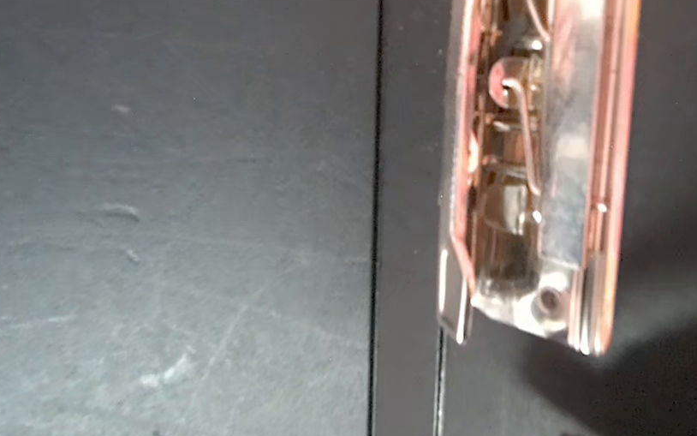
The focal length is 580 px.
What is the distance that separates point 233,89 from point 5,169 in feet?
0.15

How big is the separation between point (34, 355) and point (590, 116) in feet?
0.39

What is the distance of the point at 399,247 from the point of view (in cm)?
11.8

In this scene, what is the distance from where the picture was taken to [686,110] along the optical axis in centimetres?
7.9

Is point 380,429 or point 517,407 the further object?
point 380,429

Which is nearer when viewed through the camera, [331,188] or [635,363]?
[635,363]

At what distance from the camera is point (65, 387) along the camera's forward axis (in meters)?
0.14

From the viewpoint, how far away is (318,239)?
12.0 centimetres

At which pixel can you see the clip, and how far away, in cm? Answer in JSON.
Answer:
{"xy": [545, 32], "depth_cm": 9.1}

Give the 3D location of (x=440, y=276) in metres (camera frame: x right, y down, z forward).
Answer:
(0.019, 0.011, 0.114)

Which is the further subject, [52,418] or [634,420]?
[52,418]

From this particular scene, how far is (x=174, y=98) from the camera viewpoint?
0.386 ft

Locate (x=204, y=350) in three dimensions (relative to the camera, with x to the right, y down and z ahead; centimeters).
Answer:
(-2.7, 2.4, 13.2)

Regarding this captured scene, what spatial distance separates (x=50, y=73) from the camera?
121mm

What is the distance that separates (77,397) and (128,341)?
0.02m

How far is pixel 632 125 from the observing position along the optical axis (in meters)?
0.09

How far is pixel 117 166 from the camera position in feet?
0.41

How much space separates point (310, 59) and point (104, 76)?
0.125 feet
